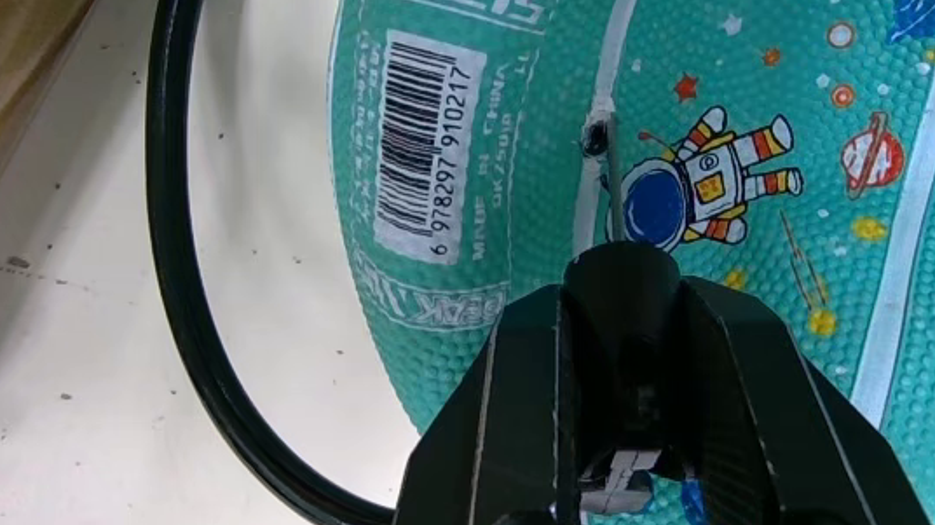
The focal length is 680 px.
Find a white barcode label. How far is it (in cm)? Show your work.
Pixel: (429, 77)
Edges: (407, 255), (437, 41)
Size in pixels = √((437 − 407)² + (255 − 41)²) = 216 px
Actual size ≈ 3.3 cm
Distance = focal length × actual size / size in pixels = 680 × 3.3 / 216 = 10.4 cm
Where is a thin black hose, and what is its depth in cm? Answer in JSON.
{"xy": [337, 510], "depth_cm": 11.6}
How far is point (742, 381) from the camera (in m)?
0.071
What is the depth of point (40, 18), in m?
0.114
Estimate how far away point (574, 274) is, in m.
0.093
